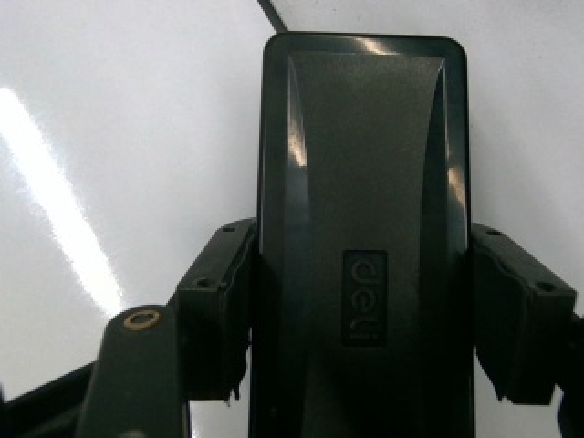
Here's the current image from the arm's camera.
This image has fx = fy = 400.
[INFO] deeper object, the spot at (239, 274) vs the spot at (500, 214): spot at (500, 214)
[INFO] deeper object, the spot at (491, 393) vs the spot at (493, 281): spot at (491, 393)
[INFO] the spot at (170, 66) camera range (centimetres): 12.3
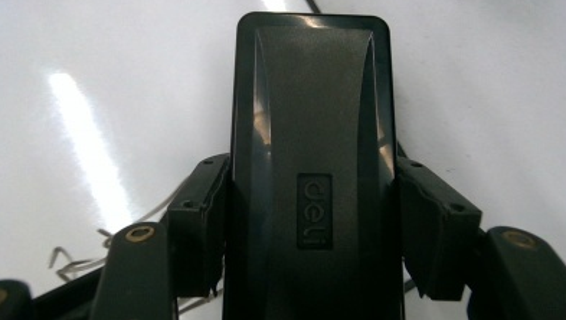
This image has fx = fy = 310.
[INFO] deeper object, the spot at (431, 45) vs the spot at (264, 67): spot at (431, 45)
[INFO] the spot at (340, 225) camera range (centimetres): 7.9
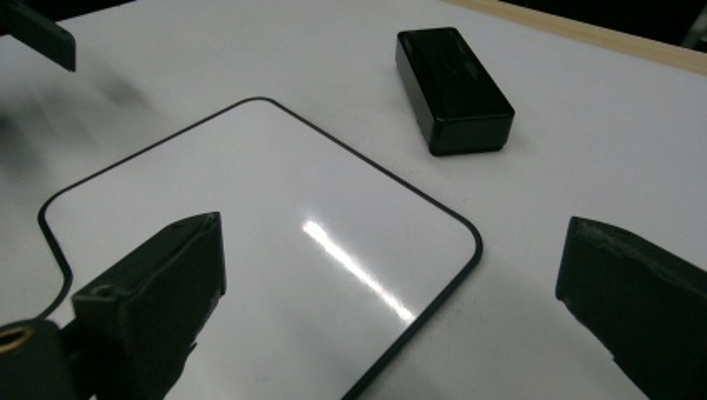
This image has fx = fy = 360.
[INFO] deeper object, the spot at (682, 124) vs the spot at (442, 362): spot at (682, 124)
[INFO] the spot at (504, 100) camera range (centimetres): 21.7
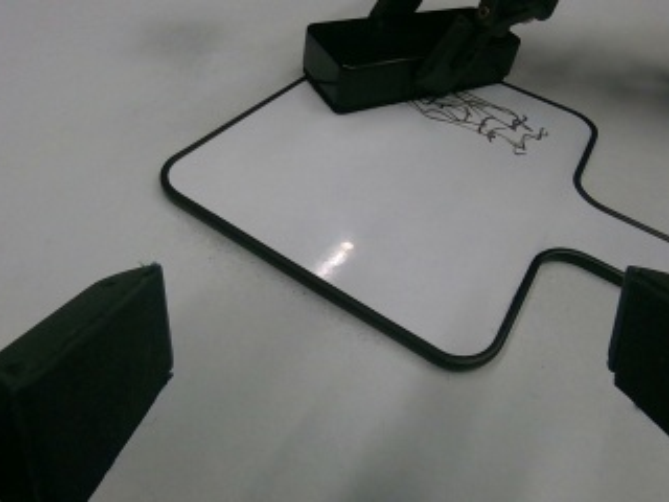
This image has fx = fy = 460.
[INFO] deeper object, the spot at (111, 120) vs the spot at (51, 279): spot at (111, 120)
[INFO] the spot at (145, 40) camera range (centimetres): 28.9
